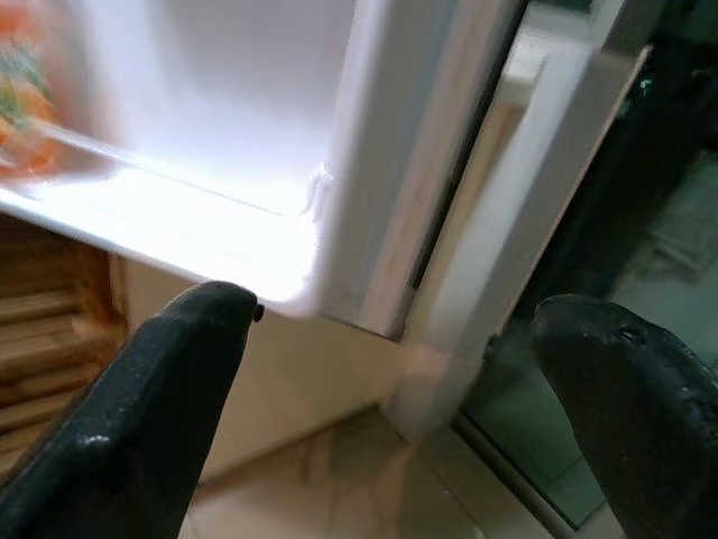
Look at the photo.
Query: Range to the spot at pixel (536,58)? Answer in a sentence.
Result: The depth is 66.3 cm.
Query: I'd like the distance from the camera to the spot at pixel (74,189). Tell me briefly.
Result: 28.7 cm, roughly.
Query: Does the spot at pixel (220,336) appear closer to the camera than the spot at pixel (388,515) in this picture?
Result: yes
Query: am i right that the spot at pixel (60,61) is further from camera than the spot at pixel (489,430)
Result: no
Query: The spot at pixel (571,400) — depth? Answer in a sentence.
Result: Its depth is about 9.0 cm.
